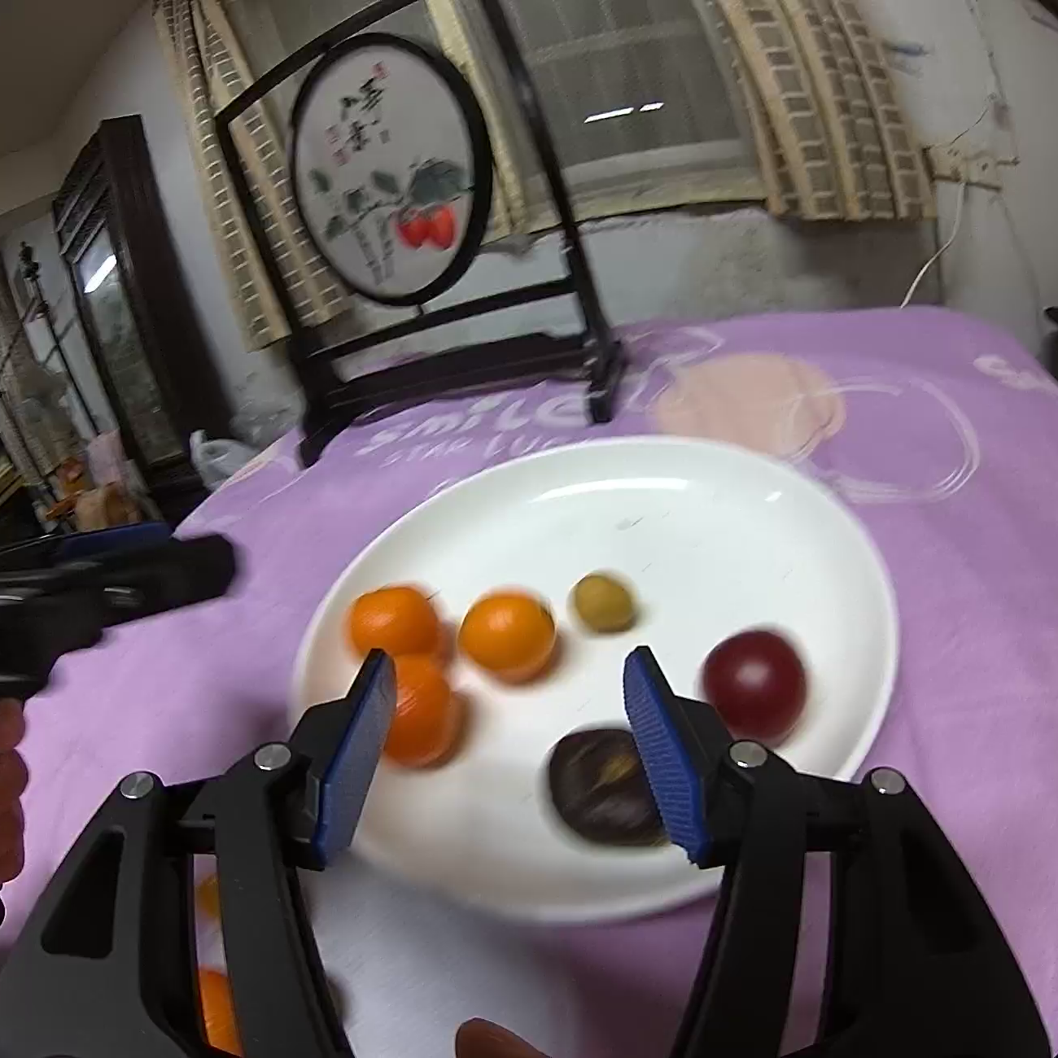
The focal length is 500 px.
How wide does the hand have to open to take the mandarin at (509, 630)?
1.5 inches
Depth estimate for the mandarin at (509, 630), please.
7.4 inches
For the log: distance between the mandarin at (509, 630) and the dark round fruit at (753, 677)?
3.6 inches
